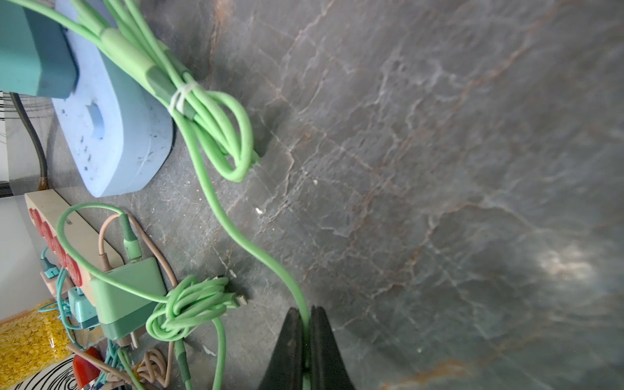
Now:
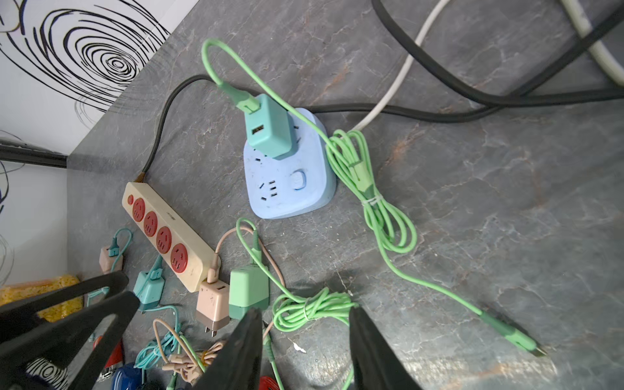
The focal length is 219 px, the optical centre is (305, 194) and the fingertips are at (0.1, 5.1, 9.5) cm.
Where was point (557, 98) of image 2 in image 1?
out of view
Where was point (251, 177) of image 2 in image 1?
[69, 141]
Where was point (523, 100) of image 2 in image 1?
out of view
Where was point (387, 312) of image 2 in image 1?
[277, 294]
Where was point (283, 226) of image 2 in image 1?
[150, 199]
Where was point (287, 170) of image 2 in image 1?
[83, 110]
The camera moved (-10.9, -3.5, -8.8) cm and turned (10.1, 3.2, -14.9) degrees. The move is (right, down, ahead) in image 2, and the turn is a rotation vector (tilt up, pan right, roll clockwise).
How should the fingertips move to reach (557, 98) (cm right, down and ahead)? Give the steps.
Match in image 1: out of view, so can't triangulate
Depth by eye: about 14.1 cm
Right of the camera: about 16.3 cm
Down from the camera: about -5.7 cm
From the fingertips = (right, down, depth) - fingertips = (16.3, -5.7, 14.1) - (0.1, 5.1, 9.5) = (16.2, -10.8, 4.6) cm
Would closing now pinch that exact spot? no
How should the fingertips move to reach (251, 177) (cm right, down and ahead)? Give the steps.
Match in image 1: (69, 141)
Lens distortion: small
With the camera's turn undone = (69, 141) rotated by (-10.1, -3.2, 14.9) degrees = (72, 118)
Disparity in x = 72 - 251 = -179 px
Pixels from centre = 72 - 305 = -233 px
Depth = (focal length * move right - pixels from centre * move ahead) / disparity = (219 * (-10.9) - (-233) * (-8.8)) / (-179) = (-2387.1 - 2050.4) / (-179) = -4437.5 / (-179) = 24.8 cm
Right of the camera = (x - centre x) * depth / focal length = (251 - 305) * 24.8 / 219 = -6.1 cm
Down from the camera = (y - centre y) * depth / focal length = (177 - 194) * 24.8 / 219 = -1.9 cm
From the fingertips = (right, down, depth) - fingertips = (-6.1, -1.9, 24.8) - (0.1, 5.1, 9.5) = (-6.2, -7.0, 15.3) cm
Would closing now pinch that exact spot? no
